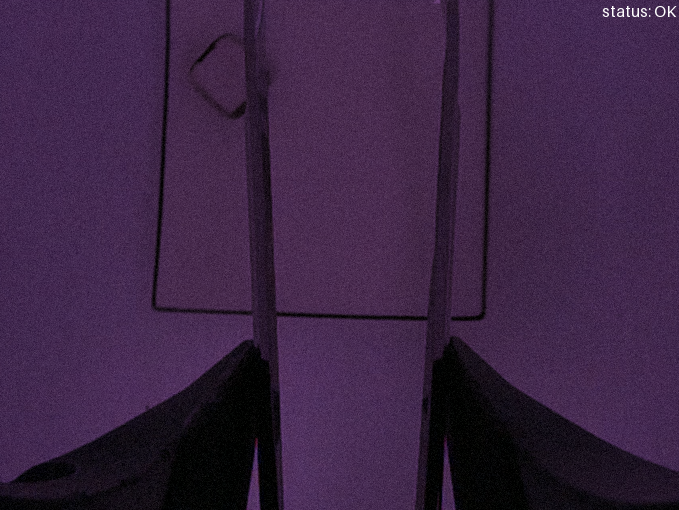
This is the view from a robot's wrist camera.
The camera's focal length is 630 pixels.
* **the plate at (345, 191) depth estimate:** 0.42 m.
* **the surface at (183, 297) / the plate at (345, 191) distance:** 0.13 m.
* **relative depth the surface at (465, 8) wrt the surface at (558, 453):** 0.35 m.
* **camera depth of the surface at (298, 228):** 0.42 m.
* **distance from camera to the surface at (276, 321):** 0.42 m.
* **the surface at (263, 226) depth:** 0.42 m.
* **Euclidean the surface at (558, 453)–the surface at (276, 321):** 0.35 m.
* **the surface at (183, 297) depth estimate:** 0.42 m.
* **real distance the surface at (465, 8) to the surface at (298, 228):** 0.19 m.
